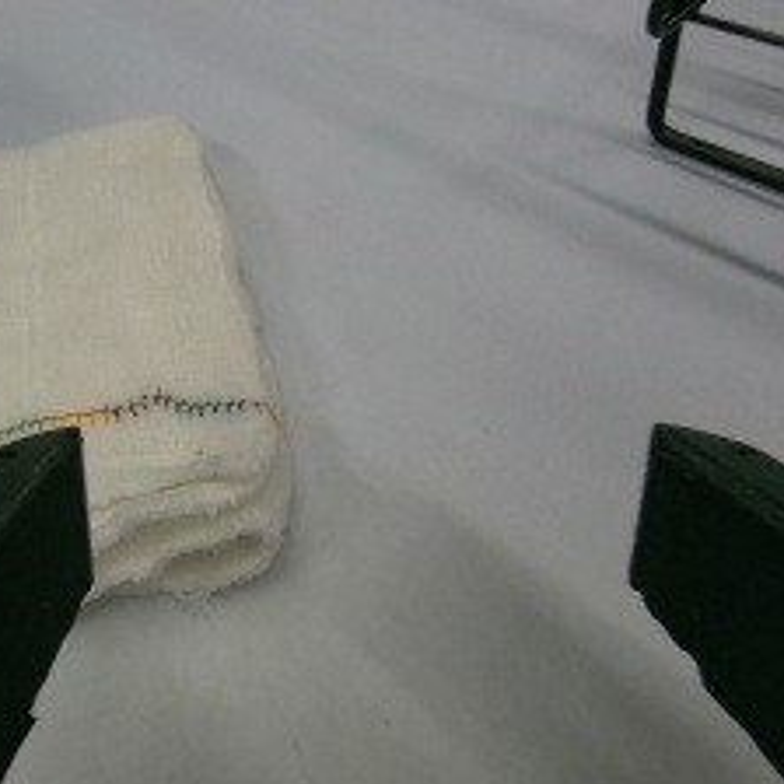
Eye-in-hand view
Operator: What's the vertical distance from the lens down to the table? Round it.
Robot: about 5 inches
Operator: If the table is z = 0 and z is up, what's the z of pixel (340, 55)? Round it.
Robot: about 0 inches
